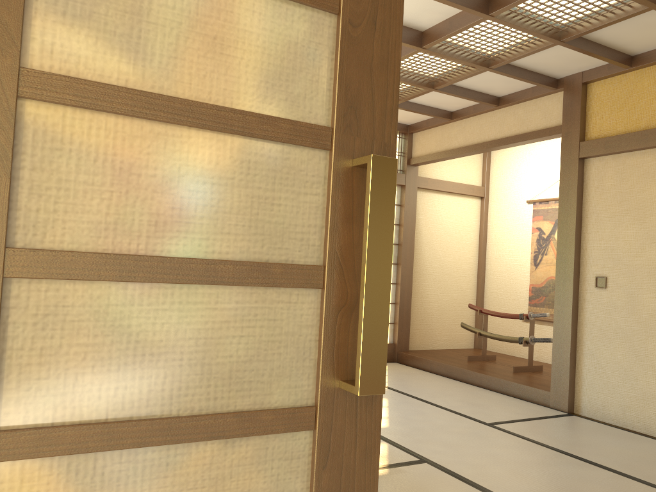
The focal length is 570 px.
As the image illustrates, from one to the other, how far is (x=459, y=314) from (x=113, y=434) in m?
7.41

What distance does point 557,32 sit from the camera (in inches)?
163

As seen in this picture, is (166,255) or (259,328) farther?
(259,328)

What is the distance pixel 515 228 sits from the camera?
292 inches

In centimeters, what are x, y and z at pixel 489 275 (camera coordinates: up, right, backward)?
(-41, 220, -777)

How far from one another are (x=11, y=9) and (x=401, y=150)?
6.88m

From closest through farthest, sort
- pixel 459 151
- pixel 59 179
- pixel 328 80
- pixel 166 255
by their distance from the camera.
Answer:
pixel 59 179
pixel 166 255
pixel 328 80
pixel 459 151

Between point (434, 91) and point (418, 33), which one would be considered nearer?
point (418, 33)

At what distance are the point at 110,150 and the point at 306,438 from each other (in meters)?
0.42

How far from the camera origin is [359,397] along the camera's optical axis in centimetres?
75

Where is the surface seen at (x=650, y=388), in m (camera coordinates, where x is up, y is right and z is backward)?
(-1.10, 2.49, -4.38)

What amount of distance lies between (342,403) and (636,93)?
4.86m

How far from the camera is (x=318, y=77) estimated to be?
29.0 inches

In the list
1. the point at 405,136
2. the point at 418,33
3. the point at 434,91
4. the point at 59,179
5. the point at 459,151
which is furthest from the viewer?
the point at 405,136

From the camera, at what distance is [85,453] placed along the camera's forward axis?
59 centimetres

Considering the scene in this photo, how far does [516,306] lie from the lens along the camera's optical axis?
732cm

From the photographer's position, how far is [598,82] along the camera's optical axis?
4.96 meters

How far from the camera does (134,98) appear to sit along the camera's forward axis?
0.62 metres

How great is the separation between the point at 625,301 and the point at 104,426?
481 centimetres

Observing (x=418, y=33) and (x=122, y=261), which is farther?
(x=418, y=33)

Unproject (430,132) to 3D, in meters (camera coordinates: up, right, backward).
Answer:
(1.39, 1.25, -6.92)

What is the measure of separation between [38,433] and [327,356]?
0.33 meters

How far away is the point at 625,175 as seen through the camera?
4681 mm
